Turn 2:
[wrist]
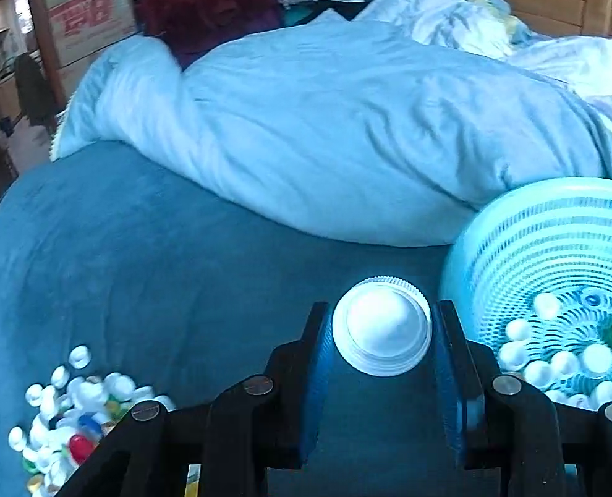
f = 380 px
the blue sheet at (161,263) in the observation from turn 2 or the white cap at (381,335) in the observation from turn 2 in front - the white cap
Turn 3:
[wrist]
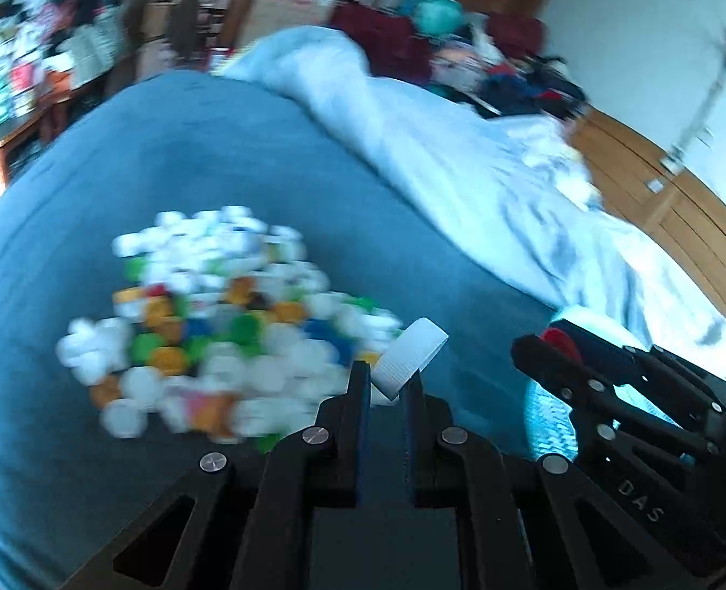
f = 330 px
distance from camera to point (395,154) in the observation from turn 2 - 22 inches
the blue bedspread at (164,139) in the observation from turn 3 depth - 20 inches
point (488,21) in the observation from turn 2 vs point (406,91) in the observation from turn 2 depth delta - 5 inches
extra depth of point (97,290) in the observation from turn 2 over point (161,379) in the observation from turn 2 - 6 inches
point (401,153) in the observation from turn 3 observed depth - 26 inches
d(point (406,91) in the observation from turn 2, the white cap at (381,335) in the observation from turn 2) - 26 inches
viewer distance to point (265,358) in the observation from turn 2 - 17 inches
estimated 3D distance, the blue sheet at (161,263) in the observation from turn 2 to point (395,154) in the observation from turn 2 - 16 inches
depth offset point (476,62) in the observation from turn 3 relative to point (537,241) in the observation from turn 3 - 31 inches
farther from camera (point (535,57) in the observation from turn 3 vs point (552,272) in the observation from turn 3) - point (535,57) in the observation from turn 3
